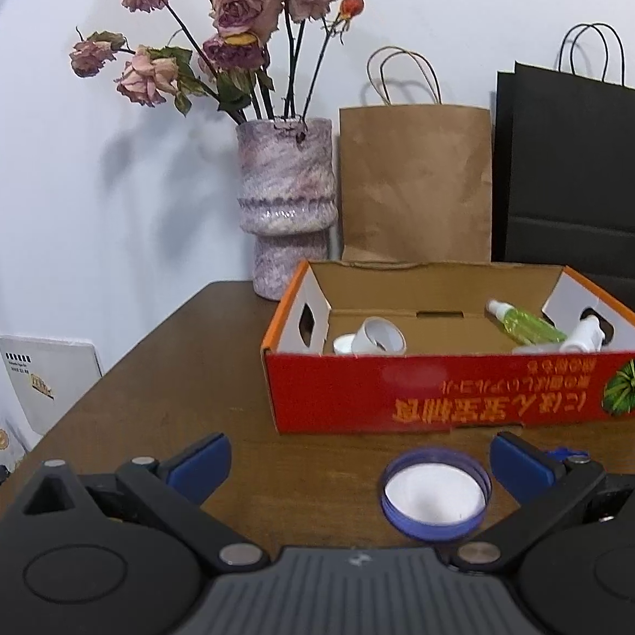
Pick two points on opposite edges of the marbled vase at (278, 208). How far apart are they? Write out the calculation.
True size: about 12.1 cm
Edges: (241, 211), (335, 206)
Apparent size = sqrt((335 - 241)^2 + (211 - 206)^2) = 94 px
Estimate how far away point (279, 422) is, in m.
0.290
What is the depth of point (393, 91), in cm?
50.6
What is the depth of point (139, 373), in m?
0.371
